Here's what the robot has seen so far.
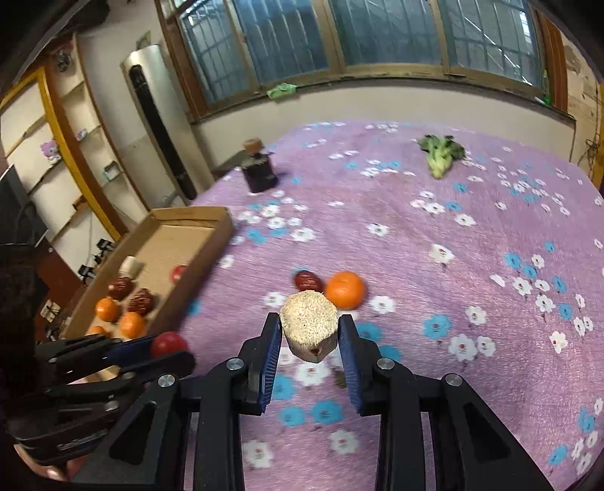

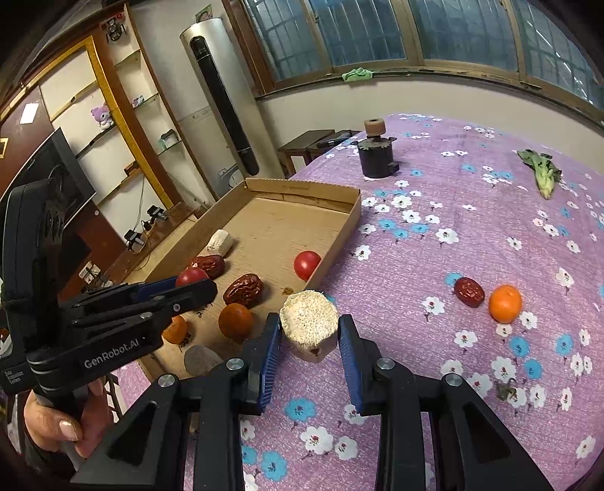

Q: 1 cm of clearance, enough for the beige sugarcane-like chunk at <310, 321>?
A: no
